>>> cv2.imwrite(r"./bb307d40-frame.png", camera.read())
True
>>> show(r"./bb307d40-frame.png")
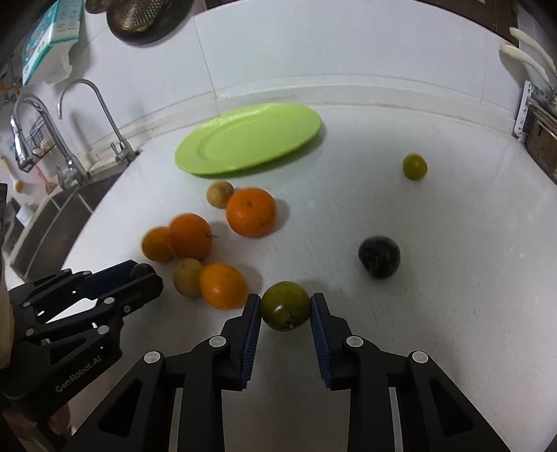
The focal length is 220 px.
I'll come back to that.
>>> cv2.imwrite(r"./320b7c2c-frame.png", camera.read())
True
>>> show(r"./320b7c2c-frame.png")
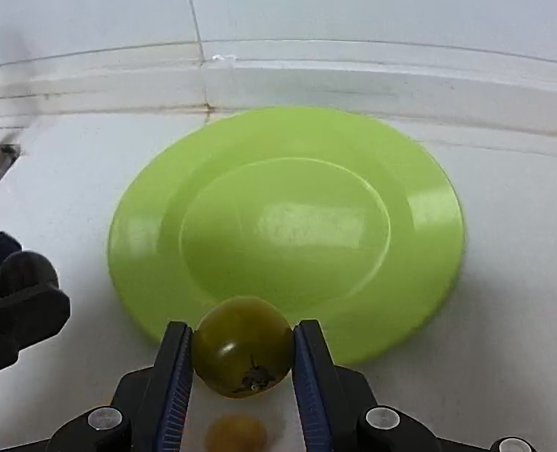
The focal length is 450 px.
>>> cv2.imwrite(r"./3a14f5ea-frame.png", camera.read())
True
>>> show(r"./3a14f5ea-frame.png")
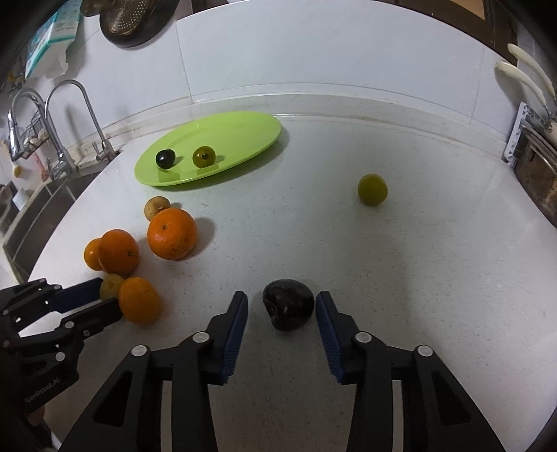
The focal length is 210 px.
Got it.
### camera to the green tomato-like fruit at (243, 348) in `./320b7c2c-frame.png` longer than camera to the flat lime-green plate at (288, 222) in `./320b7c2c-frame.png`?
no

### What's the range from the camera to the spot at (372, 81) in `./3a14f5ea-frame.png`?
about 275 mm

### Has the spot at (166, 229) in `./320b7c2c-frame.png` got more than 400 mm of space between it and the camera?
no

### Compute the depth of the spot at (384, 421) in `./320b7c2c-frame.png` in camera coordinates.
about 76 mm

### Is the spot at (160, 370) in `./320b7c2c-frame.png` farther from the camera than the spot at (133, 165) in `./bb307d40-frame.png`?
no

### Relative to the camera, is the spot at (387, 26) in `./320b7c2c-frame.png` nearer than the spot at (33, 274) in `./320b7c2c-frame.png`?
no

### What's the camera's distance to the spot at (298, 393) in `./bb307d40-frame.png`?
about 103 mm

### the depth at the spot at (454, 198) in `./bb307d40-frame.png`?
about 179 mm

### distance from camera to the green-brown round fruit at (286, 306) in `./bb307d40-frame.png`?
about 105 mm

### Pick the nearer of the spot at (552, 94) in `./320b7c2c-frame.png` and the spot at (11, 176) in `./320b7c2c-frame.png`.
the spot at (552, 94) in `./320b7c2c-frame.png`

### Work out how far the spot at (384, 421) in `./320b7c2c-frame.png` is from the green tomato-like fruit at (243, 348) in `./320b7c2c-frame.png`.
about 44 mm

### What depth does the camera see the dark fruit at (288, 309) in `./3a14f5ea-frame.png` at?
about 108 mm

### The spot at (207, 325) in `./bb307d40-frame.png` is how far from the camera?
about 141 mm

